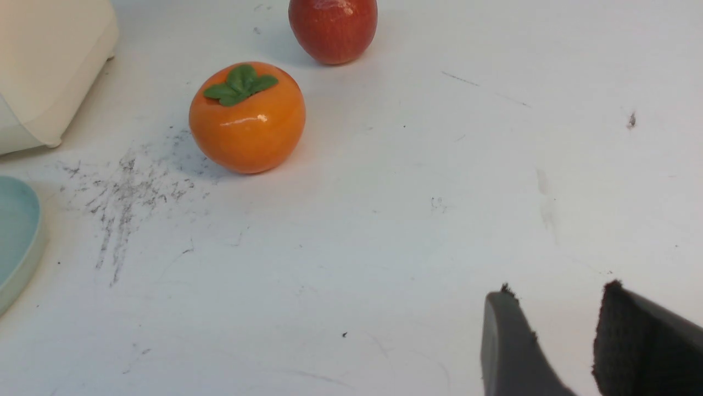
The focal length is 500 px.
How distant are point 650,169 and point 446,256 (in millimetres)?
141

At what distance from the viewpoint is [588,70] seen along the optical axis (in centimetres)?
39.8

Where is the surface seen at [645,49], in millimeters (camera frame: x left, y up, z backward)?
(-230, 128, -406)

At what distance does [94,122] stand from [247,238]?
246mm

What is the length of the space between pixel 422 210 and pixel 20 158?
1.182 feet

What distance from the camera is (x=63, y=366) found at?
0.888 ft

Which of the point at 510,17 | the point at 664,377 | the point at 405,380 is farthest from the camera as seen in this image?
the point at 510,17

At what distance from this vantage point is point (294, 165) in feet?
1.21

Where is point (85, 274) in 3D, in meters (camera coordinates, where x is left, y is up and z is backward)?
(0.176, -0.043, -0.320)

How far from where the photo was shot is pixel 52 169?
1.361 ft

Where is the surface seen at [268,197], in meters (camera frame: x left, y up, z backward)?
(0.065, 0.007, -0.347)

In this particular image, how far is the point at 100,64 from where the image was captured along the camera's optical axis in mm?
500

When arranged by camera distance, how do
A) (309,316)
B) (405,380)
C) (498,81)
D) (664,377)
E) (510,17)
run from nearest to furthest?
(664,377) → (405,380) → (309,316) → (498,81) → (510,17)

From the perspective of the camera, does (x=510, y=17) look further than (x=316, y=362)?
Yes

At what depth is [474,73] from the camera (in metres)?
0.42

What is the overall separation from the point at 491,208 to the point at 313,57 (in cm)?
24.7

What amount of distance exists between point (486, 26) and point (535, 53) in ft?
0.23

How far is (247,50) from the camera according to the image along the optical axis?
52.5cm

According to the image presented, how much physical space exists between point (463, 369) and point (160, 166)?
0.929 ft

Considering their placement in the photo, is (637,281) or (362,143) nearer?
(637,281)

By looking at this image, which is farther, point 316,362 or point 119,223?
point 119,223

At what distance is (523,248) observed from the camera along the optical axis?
280 mm

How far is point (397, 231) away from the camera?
0.30 metres
